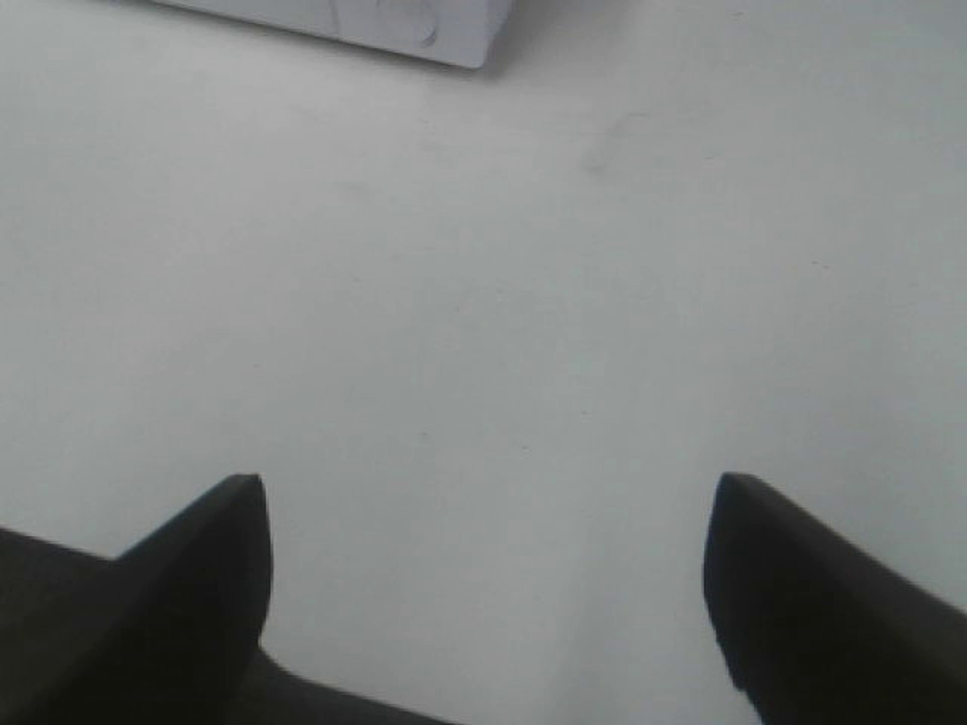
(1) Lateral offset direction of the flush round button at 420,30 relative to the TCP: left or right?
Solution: Left.
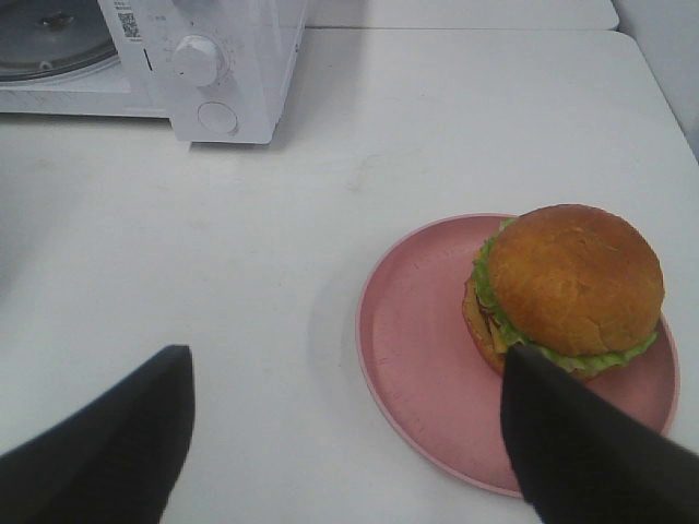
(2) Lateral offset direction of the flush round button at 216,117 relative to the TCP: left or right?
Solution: Left.
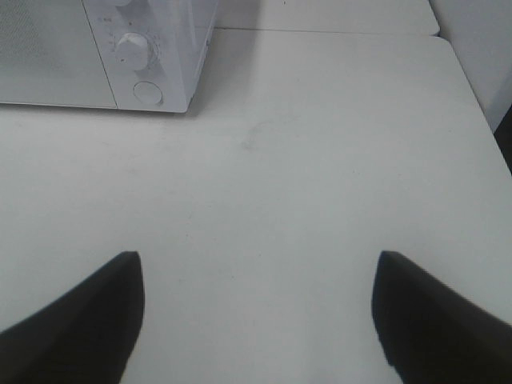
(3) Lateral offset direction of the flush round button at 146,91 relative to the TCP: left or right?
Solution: Left.
